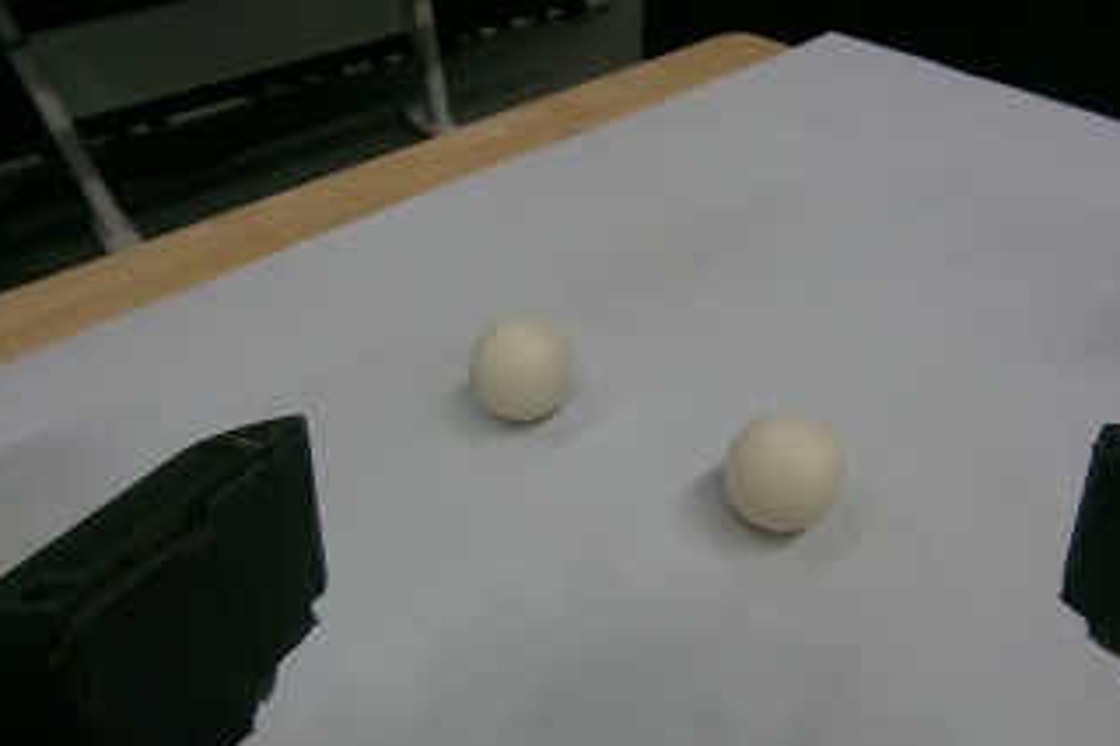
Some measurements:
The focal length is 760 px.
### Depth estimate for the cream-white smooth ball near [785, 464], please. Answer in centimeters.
The depth is 24.4cm.

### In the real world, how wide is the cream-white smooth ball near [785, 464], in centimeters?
I'd estimate 3.7cm.

